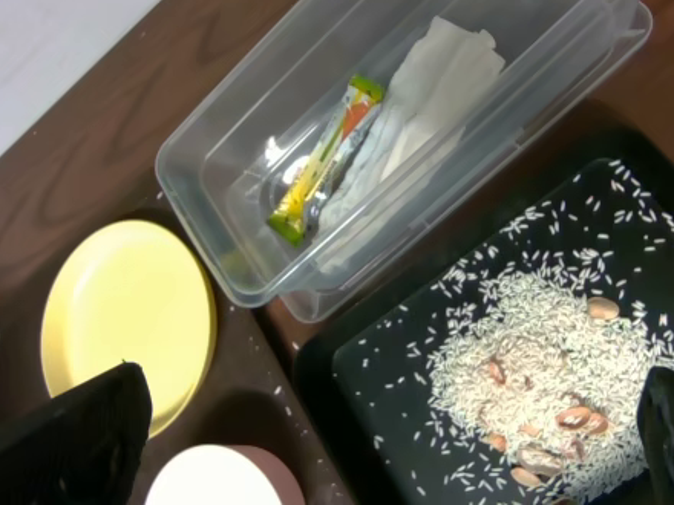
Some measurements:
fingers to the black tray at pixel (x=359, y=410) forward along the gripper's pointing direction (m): 0.20
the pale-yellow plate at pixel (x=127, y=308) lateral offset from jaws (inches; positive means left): +9
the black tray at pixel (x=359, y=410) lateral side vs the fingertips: left
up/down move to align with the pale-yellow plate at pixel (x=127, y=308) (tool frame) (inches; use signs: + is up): -7
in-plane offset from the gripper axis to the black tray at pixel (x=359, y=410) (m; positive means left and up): [+0.02, -0.20]
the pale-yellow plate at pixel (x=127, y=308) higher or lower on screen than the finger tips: higher
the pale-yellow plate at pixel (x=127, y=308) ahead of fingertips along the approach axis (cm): 29
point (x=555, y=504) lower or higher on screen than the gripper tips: lower
